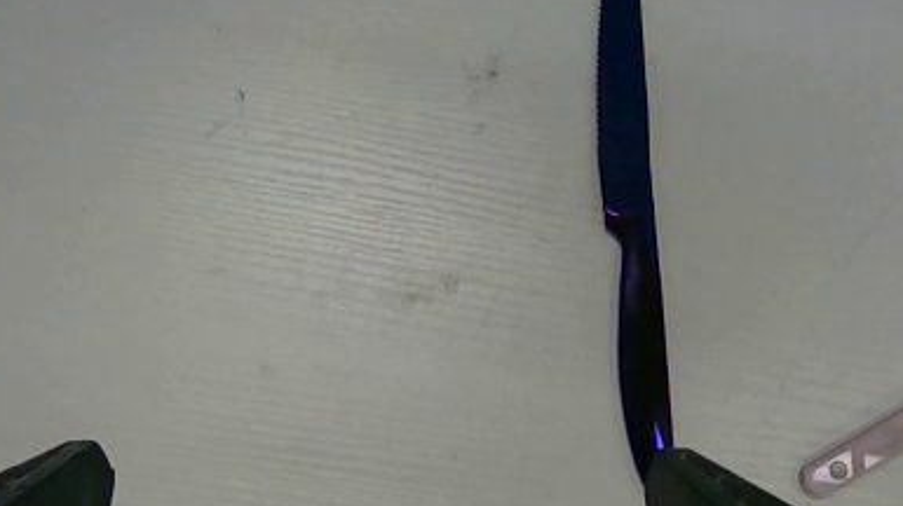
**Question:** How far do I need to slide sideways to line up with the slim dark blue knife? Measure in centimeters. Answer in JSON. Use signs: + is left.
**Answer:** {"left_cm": -8.3}

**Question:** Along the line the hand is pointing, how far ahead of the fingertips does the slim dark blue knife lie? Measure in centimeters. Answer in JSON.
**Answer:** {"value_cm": 23.4}

